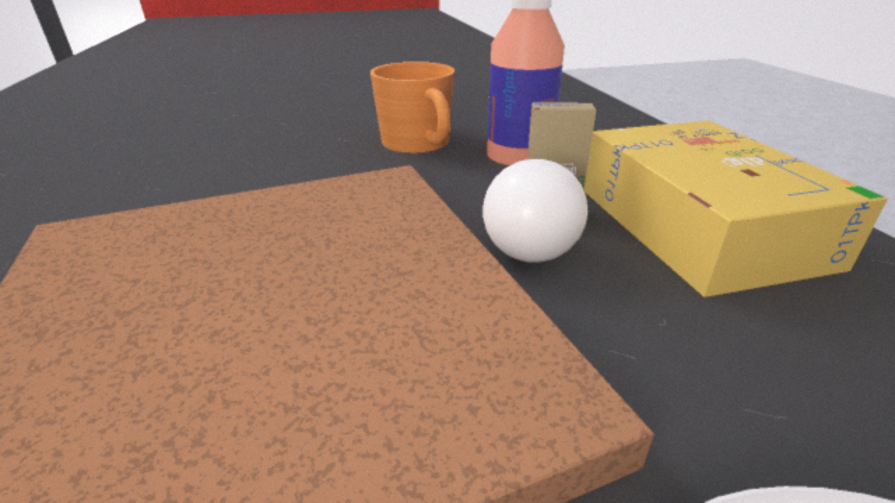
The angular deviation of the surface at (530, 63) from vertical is 0 degrees.
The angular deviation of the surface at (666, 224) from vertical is 0 degrees.
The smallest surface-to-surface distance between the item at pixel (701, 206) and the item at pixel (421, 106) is 11.1 centimeters.
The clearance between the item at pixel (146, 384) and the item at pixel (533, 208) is 0.8 centimeters.
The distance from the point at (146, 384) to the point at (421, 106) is 29.5 centimeters.
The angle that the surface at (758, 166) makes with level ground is 0 degrees.
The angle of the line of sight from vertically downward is 58 degrees.
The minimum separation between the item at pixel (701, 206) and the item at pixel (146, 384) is 9.6 centimeters.
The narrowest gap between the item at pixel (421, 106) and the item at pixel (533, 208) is 11.7 centimeters.
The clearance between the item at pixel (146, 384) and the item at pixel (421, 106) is 5.4 centimeters.
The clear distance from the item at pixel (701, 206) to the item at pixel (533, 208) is 4.2 centimeters.
